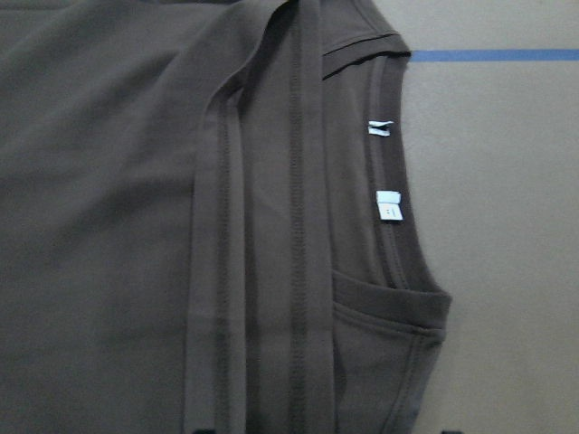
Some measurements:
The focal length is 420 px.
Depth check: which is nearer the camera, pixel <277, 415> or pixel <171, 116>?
pixel <277, 415>
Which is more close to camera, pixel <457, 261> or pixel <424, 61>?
pixel <457, 261>
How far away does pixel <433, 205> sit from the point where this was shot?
about 24.6 cm
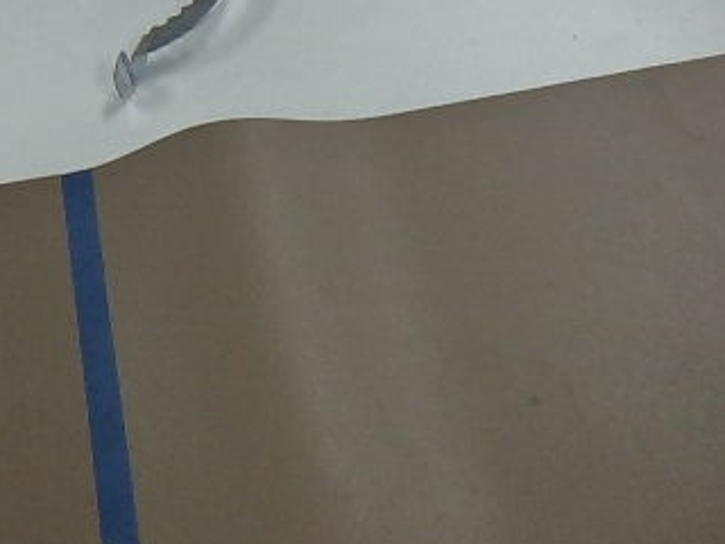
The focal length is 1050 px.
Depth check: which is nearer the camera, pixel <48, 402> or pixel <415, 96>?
pixel <48, 402>
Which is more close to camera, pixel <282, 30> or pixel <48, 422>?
pixel <48, 422>
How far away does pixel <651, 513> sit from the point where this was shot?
about 28.1 cm
